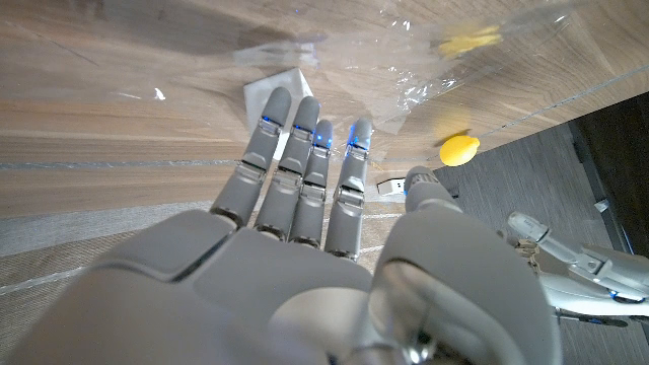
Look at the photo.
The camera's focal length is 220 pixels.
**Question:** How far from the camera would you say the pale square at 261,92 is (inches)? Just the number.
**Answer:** 8.1

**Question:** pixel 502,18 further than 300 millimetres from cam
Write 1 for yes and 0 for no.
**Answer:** 0

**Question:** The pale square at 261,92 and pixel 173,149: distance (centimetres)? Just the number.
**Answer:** 15.4

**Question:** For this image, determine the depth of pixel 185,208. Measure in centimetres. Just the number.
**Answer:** 52.5

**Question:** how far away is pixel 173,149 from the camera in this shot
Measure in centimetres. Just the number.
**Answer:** 28.2

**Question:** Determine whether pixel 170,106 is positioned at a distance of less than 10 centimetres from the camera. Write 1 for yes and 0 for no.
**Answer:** 0

